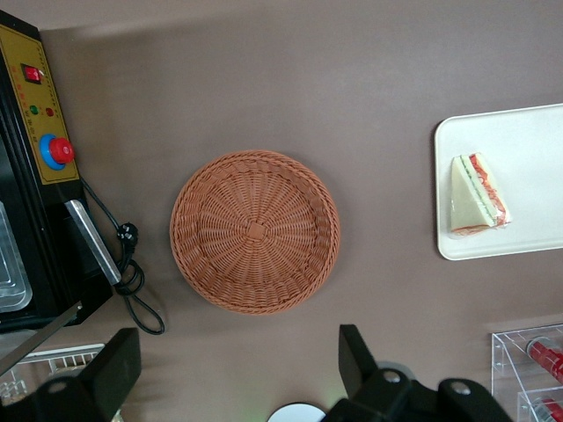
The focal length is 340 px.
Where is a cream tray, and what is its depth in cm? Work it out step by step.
Pixel: (527, 149)
Endpoints: (498, 112), (500, 255)
Size in pixels = sqrt((500 - 498)^2 + (255 - 112)^2) = 143 px
True size ≈ 26.7 cm
Distance from the camera = focal length * true size / size in pixels = 340 * 26.7 / 143 = 63.5 cm
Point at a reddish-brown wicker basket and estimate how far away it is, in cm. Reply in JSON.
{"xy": [254, 232], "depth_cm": 62.9}
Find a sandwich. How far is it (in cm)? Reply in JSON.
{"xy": [478, 194], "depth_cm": 56.5}
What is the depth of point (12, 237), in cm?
52.4
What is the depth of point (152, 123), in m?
0.603
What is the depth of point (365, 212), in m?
0.637
